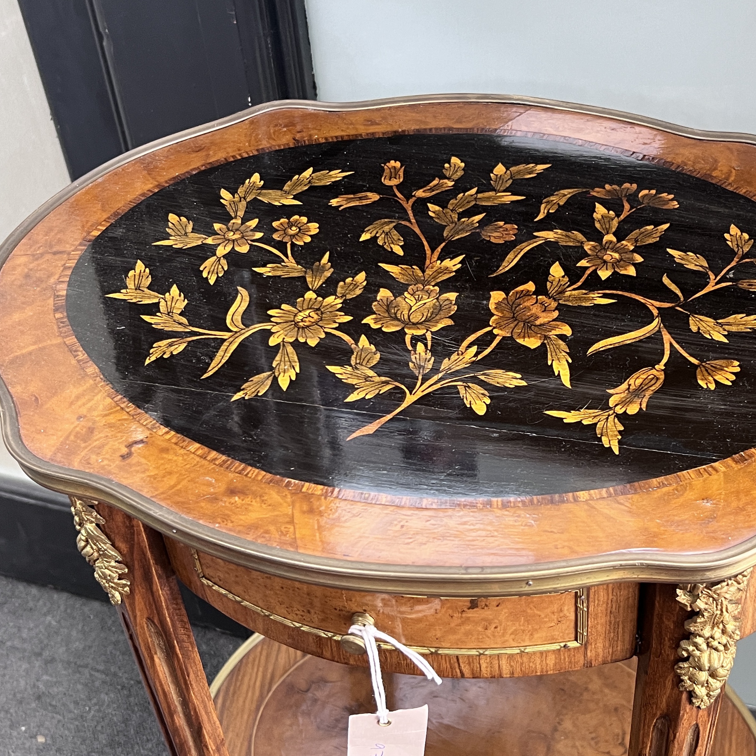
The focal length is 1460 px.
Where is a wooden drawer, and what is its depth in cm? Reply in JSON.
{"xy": [426, 621], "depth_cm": 68.2}
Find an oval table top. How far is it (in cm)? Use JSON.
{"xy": [468, 346], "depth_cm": 73.9}
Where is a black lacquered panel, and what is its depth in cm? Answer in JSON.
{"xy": [463, 317], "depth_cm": 75.8}
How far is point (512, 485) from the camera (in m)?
0.66
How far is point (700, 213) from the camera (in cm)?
83.9
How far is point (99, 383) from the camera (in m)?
0.72
